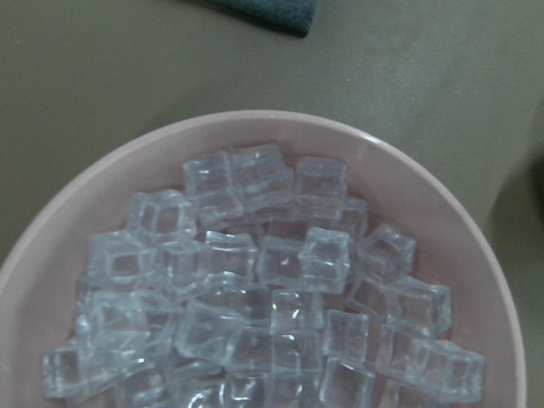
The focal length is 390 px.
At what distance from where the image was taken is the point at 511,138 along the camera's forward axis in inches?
10.79

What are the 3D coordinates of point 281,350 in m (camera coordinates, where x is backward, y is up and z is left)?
(-0.189, -0.071, -0.004)

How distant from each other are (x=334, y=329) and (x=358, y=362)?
0.75 inches

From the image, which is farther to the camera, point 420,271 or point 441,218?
point 420,271

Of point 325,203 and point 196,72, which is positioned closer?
point 325,203

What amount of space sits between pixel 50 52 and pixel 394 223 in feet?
0.75

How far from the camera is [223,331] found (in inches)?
6.90

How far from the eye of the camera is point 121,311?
0.17 m

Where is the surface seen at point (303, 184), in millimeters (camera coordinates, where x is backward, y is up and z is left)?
(-182, 8, -14)

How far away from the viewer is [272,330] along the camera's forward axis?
0.19m

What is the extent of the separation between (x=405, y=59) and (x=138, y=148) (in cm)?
20.7

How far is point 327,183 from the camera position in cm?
18.1

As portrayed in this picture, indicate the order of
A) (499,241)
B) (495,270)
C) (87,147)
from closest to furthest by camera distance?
(495,270) → (87,147) → (499,241)

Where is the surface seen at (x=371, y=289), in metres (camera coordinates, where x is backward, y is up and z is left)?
(-0.195, -0.043, -0.049)

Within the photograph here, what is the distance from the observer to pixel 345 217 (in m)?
0.19

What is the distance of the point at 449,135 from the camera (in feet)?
0.88

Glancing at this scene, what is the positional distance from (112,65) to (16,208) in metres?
0.10

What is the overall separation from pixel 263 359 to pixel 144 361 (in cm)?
5.4

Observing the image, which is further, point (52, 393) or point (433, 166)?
point (433, 166)

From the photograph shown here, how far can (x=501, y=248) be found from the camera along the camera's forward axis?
263 millimetres

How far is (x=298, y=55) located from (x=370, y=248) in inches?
5.60

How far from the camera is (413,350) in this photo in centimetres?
18.3

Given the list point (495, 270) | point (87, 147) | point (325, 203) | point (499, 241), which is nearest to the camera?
point (495, 270)
